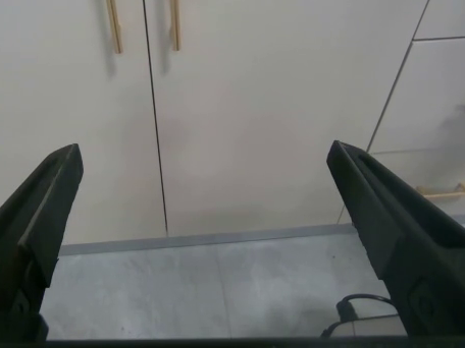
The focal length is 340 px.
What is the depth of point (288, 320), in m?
0.740
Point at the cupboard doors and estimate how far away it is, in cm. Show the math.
Position in the image: (266, 103)
Edge pixels: (157, 107), (381, 107)
Apparent span = 381 - 157 = 224 px
Physical span: about 40.1 cm
Depth = focal length * physical span / apparent span = 340 * 40.1 / 224 = 60.9 cm
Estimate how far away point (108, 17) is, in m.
0.455
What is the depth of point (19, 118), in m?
0.542
